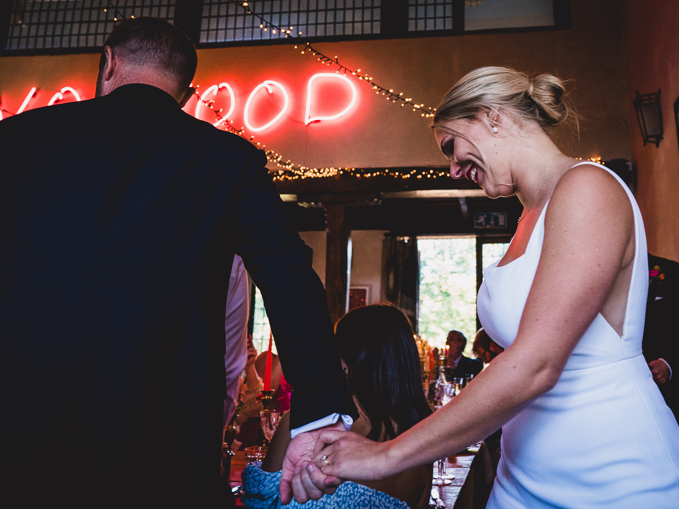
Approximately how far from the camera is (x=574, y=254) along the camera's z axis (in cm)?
92

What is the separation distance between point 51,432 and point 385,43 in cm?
663

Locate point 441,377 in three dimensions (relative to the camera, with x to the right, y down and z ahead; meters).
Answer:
(0.70, 0.85, 3.86)

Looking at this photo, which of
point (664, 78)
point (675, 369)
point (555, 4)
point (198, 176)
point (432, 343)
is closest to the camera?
point (198, 176)

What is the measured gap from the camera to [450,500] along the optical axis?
6.10 feet

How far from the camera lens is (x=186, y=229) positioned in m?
1.11

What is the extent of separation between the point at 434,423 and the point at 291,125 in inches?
251

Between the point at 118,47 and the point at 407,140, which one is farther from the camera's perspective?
the point at 407,140

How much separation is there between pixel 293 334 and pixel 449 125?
607 millimetres

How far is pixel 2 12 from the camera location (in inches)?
316

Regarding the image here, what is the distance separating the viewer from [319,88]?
697 centimetres

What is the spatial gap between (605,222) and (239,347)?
159cm

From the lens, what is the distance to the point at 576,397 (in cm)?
100

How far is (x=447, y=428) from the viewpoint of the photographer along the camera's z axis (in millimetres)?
921

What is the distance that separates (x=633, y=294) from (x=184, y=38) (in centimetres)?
114

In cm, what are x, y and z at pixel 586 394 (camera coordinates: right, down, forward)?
(44, 25, 100)

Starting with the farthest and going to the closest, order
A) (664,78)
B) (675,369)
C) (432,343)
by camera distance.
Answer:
(432,343) > (664,78) > (675,369)

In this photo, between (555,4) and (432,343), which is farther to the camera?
(432,343)

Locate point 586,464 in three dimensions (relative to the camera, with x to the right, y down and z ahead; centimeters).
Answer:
(43, 37, 97)

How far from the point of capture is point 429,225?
9.36 m

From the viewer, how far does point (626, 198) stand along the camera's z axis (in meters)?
0.99

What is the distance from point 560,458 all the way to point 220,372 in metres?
0.65

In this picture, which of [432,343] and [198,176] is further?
[432,343]
